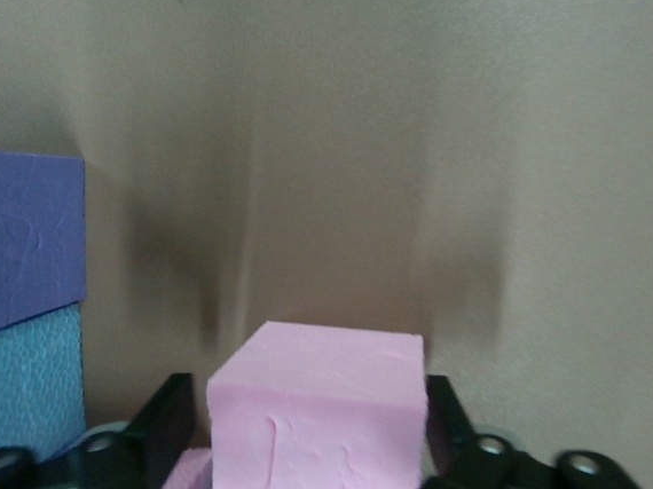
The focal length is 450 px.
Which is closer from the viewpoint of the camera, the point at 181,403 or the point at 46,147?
the point at 181,403

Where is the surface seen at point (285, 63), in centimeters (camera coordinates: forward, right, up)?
(16.7, -1.5, 6.8)

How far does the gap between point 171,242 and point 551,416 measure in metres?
0.164

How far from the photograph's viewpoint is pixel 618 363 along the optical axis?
0.525ft

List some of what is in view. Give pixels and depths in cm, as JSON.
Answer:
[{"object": "pink block", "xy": [319, 416], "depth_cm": 11.8}]

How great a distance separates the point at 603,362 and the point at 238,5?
0.191 metres

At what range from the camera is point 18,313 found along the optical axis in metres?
0.160

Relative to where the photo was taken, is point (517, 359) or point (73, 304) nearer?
point (517, 359)

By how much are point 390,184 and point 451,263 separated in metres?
0.038

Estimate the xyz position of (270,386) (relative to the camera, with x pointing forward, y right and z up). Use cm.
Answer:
(12.1, -1.5, -3.8)

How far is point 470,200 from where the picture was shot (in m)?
0.162

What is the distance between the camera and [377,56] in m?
0.161

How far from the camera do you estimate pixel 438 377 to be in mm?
149

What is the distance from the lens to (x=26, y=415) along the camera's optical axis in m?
0.170

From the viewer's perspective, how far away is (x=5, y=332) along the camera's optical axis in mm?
159

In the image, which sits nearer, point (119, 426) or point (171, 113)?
point (171, 113)

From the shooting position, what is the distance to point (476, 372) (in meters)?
0.169

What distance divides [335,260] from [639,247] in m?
0.110
